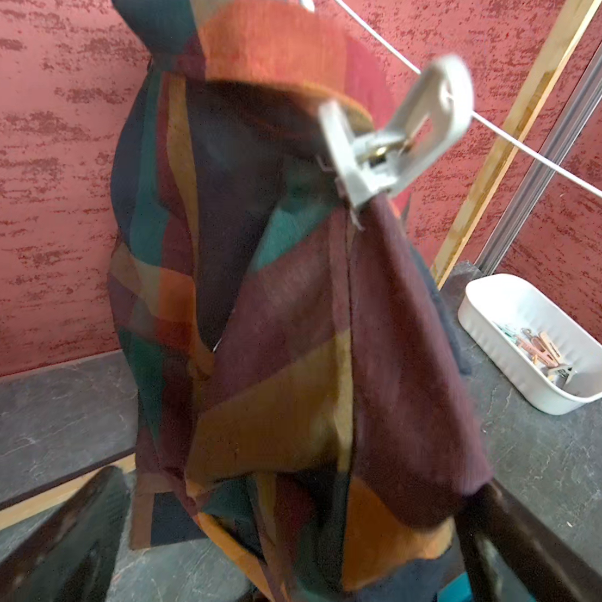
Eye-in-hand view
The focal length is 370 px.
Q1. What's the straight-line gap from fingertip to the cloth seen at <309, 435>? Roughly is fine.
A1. 0.02 m.

